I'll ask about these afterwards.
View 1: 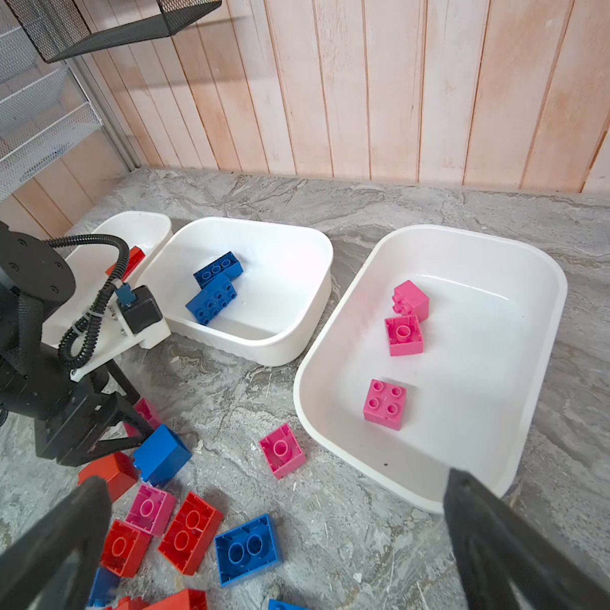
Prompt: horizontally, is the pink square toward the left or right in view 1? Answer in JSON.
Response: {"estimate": "left"}

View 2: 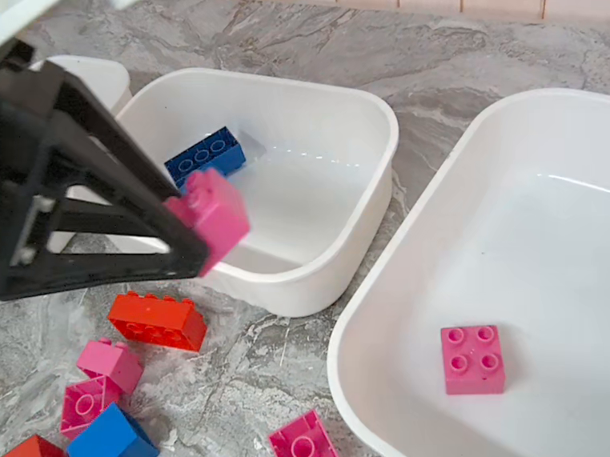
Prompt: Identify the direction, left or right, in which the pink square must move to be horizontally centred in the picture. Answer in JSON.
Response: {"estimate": "left"}

